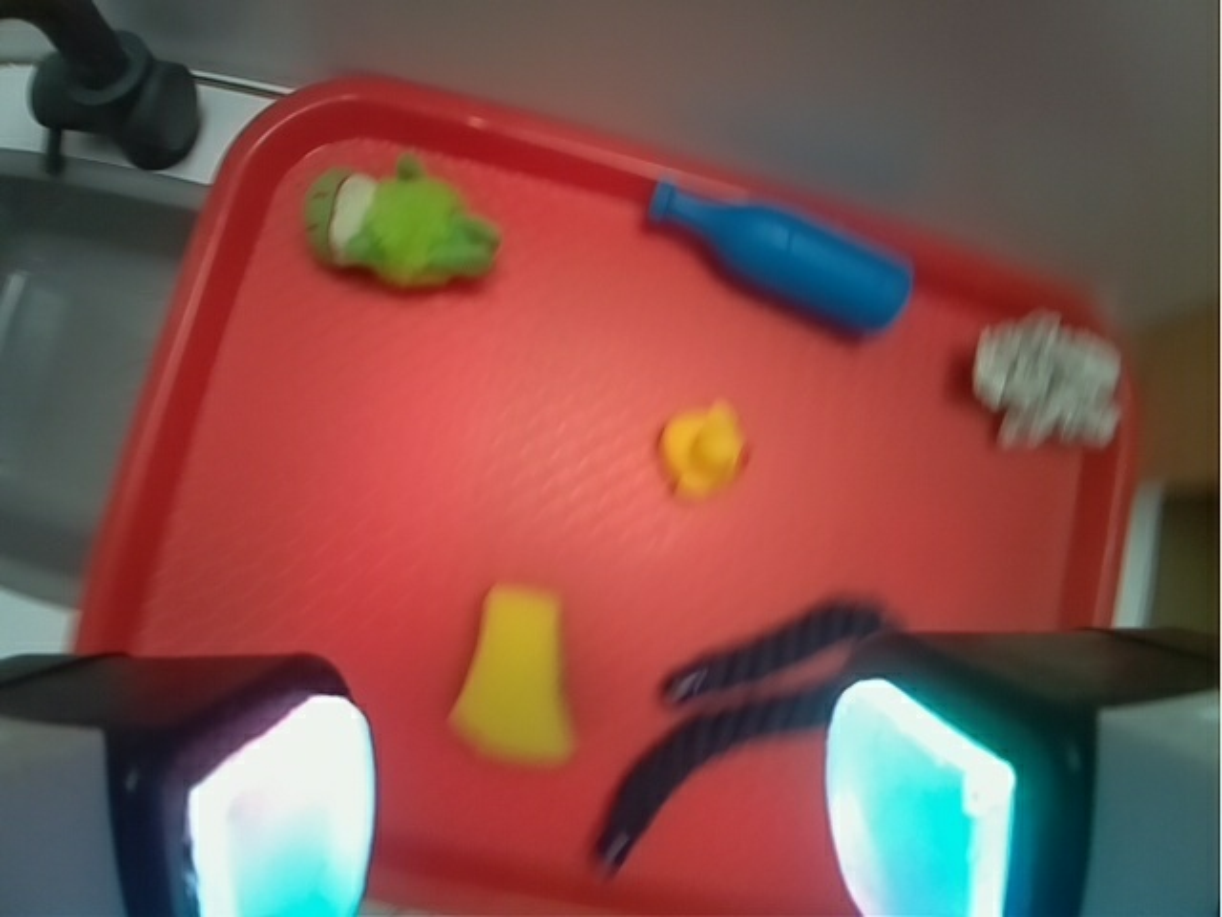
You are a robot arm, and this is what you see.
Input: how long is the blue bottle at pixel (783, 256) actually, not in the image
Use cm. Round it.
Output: 11 cm
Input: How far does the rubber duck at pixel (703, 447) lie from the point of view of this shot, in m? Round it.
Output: 0.24 m
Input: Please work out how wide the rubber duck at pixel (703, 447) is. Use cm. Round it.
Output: 3 cm
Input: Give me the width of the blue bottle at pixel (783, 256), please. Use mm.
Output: 33 mm
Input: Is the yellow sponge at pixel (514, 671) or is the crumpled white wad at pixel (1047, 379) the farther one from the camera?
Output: the crumpled white wad
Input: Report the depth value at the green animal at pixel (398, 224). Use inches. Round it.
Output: 9 in
